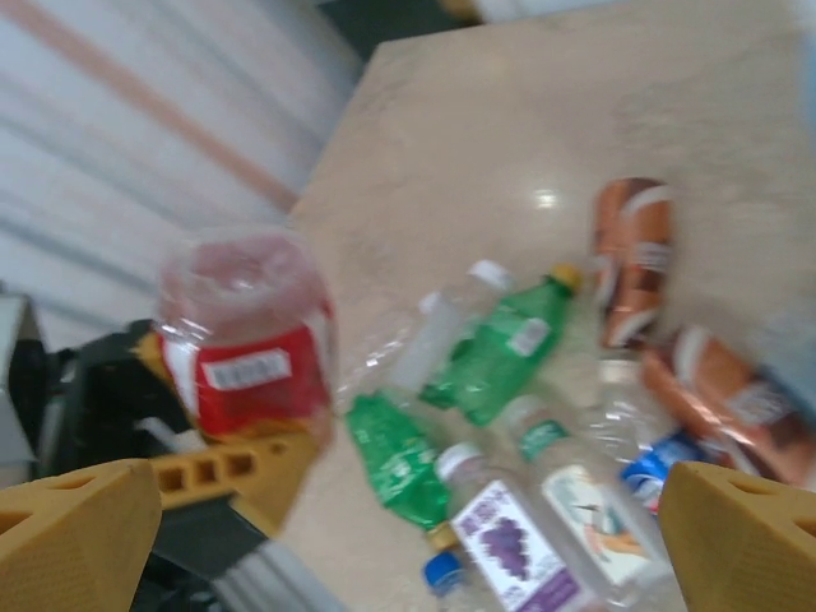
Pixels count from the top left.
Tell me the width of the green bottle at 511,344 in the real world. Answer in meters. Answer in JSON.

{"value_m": 0.058}

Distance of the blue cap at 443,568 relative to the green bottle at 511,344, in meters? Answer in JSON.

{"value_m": 0.184}

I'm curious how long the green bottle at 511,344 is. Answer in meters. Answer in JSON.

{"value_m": 0.157}

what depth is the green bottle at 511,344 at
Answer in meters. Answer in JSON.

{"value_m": 0.410}

